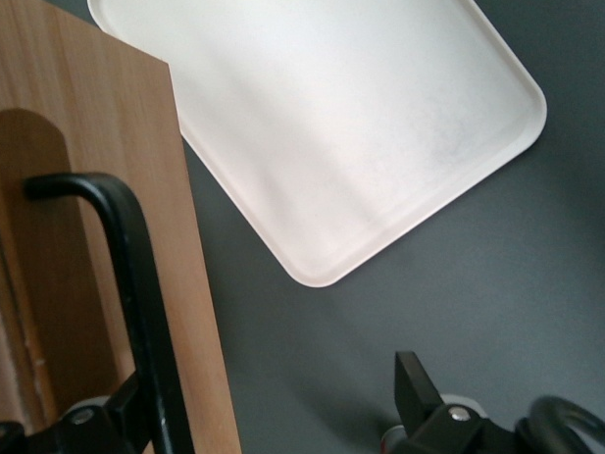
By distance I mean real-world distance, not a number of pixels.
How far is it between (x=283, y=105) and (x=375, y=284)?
19.4 centimetres

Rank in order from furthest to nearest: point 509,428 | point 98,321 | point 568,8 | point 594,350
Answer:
point 509,428, point 594,350, point 568,8, point 98,321

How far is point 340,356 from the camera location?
393 millimetres

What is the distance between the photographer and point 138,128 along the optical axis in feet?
0.593

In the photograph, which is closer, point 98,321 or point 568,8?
point 98,321

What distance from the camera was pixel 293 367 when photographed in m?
0.407

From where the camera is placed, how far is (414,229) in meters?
0.353

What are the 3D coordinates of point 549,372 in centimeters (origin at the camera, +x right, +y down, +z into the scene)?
(23.1, 13.6, 34.9)

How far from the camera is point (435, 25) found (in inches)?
12.47

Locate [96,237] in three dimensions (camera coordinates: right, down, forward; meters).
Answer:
(-0.079, 0.004, 0.145)

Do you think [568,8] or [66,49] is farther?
[568,8]

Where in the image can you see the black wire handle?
[133,286]

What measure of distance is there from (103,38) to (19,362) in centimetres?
13.3

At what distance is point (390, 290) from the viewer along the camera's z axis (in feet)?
1.209

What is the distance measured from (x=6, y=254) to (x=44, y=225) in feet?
0.052

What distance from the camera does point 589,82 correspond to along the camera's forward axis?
30.1 centimetres

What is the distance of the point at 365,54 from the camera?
0.333 metres

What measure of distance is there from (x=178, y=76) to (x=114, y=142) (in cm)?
24.3
